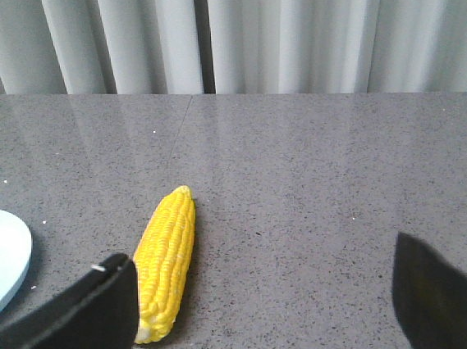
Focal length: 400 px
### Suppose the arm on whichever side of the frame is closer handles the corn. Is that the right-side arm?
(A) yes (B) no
(B)

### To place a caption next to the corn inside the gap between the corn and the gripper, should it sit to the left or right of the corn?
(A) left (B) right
(B)

